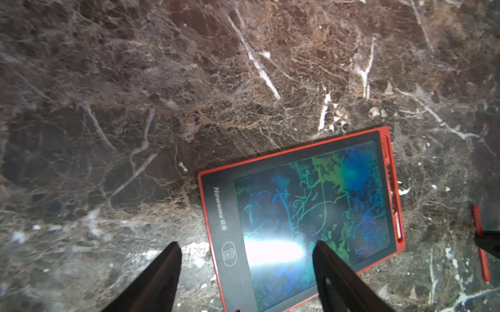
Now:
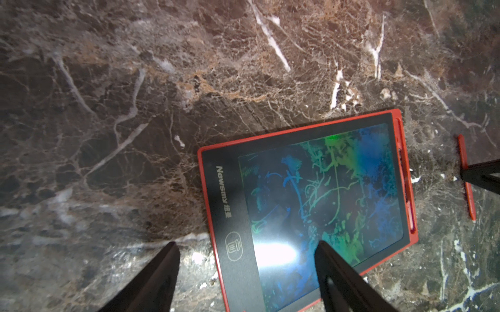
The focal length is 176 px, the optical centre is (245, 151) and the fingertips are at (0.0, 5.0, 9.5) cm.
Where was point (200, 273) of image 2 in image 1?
[201, 275]
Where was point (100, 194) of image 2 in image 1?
[121, 212]
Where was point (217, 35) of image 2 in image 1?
[214, 74]
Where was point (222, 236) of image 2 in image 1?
[219, 245]
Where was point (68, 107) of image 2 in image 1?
[95, 144]
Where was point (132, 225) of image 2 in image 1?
[146, 236]
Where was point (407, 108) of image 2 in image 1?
[397, 124]
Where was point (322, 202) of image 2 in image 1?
[309, 215]
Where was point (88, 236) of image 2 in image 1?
[113, 245]
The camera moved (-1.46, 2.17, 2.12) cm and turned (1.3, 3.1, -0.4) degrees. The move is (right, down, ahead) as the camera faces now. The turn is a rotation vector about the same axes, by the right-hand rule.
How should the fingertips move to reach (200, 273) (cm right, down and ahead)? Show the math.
Same point in image 1: (201, 275)
Lens distortion: small, but non-square pixels can throw off triangulation
Depth by eye ≈ 12.6 cm
Right of the camera ≈ -3.2 cm
Down from the camera ≈ 8.2 cm
From the fingertips = (right, down, depth) - fingertips = (-3.2, 8.2, 12.6) - (0.0, 5.0, 9.5) = (-3.2, 3.2, 3.1) cm
Would the fingertips close on that exact spot? no
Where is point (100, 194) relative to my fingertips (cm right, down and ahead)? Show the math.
Same point in image 1: (121, 212)
Lens distortion: small
With the camera's turn undone = (121, 212) rotated by (-1.3, -3.1, 0.4) degrees = (105, 218)
Parallax in y = 218 - 194 = 24 px
Pixels from centre = 218 - 151 = 67 px
Depth = (focal length * move down - pixels from centre * move ahead) / parallax = (176 * 2.17 - 67 * 2.12) / 24 = (381.92 - 142.04) / 24 = 239.88 / 24 = 10.0 cm
Right of the camera ≈ -8.3 cm
Down from the camera ≈ 2.3 cm
From the fingertips = (right, down, depth) - fingertips = (-8.3, 2.3, 10.0) - (0.0, 5.0, 9.5) = (-8.3, -2.7, 0.5) cm
Would the fingertips close on that exact spot? no
